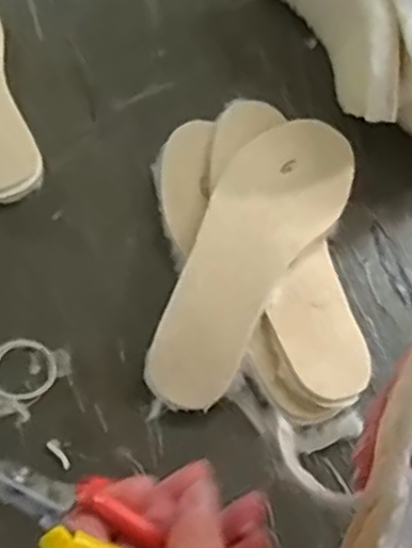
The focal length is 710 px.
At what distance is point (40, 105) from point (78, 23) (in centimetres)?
10.4

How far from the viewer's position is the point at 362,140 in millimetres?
624

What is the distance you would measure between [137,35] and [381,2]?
279mm

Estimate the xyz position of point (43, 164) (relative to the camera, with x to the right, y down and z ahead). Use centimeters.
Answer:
(-14.3, -9.7, 63.2)

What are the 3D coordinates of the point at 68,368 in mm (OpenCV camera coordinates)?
(-107, 74, 564)

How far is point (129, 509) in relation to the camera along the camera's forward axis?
0.30 meters

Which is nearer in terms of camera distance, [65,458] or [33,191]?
[65,458]

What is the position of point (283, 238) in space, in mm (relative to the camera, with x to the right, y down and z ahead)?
(61, -28, 551)

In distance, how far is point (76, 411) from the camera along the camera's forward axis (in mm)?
551

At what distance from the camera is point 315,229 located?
0.56 meters

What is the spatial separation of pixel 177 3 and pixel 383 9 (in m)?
0.28

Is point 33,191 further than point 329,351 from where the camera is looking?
Yes

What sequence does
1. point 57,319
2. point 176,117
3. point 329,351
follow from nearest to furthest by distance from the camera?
1. point 329,351
2. point 57,319
3. point 176,117

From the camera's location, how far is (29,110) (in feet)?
2.13

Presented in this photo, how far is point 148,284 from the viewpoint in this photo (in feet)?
1.95

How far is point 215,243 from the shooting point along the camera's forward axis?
53.6 cm

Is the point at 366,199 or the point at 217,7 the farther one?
the point at 217,7

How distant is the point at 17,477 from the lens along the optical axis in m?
0.28

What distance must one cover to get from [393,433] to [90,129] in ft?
1.53

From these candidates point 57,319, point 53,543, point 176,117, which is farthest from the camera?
point 176,117

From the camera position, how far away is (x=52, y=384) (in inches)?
22.03

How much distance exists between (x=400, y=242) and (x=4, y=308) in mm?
334

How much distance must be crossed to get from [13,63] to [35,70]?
0.073 feet
